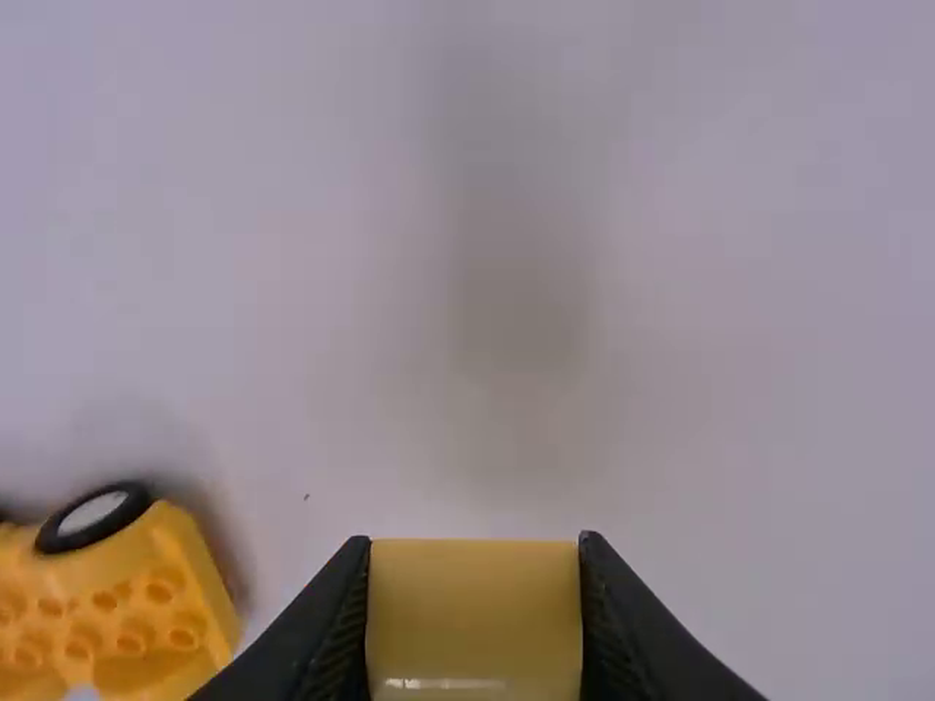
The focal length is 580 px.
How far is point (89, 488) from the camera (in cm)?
16.6
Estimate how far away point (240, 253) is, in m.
0.140
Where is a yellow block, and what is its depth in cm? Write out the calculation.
Pixel: (472, 619)
Edges: (368, 620), (580, 620)
Apparent size = 580 - 368 = 212 px
Physical size ≈ 3.1 cm
Depth = focal length · physical size / apparent size = 580 · 3.1 / 212 = 8.5 cm
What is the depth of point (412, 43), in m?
0.122
